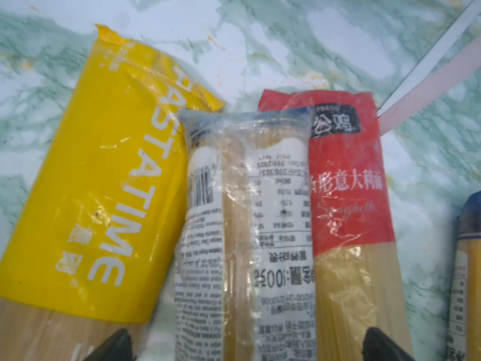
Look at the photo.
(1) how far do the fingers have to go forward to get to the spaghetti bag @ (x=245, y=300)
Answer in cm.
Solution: 1.6 cm
